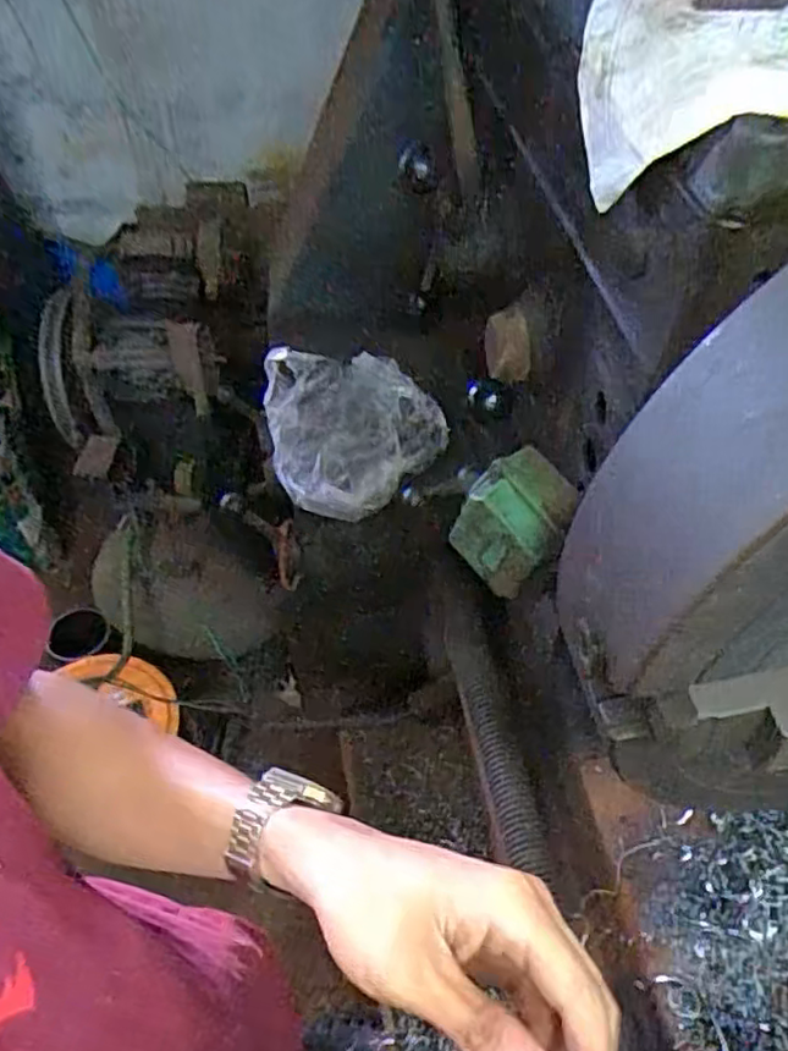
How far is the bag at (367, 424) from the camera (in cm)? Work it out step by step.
Endpoints: (268, 432), (448, 432)
Actual size ≈ 20.2 cm
Size in the image = 448 - 268 = 180 px
Focal length ≈ 780 px
Distance = focal length × actual size / size in the image = 780 × 20.2 / 180 = 87.5 cm
